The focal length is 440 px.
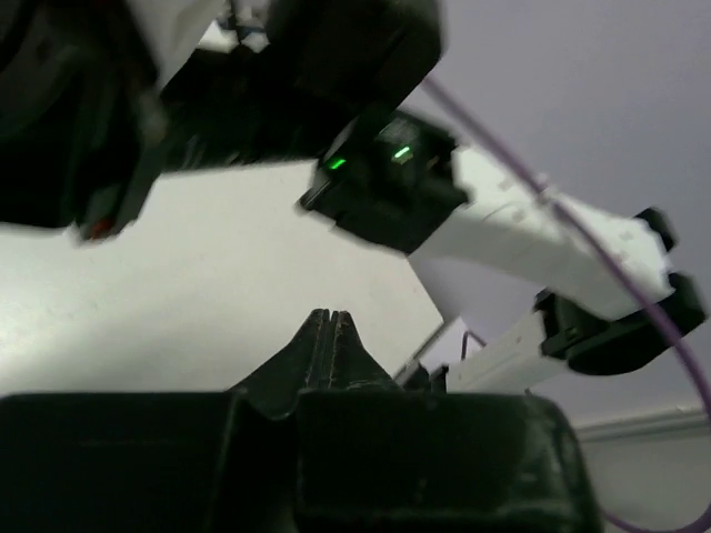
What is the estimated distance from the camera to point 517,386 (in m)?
0.483

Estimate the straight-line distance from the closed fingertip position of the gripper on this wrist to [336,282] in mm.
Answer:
543

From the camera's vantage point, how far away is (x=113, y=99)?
138mm

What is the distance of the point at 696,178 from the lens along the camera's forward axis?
0.591 meters

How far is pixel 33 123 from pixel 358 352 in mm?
135

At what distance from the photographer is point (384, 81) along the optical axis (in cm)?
20.0

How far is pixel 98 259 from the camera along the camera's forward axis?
46.5cm

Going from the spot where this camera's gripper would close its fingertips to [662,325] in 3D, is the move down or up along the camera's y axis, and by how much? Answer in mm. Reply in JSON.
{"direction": "down", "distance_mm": 22}

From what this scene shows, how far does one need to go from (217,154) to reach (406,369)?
1.948 feet

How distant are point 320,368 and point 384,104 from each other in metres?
0.159

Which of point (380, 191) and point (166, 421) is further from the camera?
point (380, 191)

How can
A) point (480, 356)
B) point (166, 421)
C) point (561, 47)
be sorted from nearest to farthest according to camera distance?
point (166, 421), point (480, 356), point (561, 47)

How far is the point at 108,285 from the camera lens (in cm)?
46.1

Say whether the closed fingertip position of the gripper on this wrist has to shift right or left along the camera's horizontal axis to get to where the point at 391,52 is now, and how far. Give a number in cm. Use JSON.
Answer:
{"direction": "right", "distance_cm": 2.5}

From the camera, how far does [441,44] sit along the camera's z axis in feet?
0.619

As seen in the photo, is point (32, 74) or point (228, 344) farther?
point (228, 344)

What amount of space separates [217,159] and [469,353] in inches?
29.99

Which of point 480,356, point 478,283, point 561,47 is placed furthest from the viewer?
point 478,283

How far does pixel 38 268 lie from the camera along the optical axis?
0.424 meters

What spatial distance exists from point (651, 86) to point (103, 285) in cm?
73.4

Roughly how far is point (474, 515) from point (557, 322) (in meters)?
0.422

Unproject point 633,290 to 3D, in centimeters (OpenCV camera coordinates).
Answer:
(19.4, 1.3, 29.2)

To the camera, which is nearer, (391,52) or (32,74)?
(32,74)

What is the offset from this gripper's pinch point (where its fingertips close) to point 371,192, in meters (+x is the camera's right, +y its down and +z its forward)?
(0.018, -0.058, 0.084)

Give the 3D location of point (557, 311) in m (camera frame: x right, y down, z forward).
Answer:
(0.197, 0.038, 0.406)

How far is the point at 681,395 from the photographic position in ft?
2.203

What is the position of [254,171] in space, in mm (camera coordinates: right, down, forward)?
(-141, -152, 666)
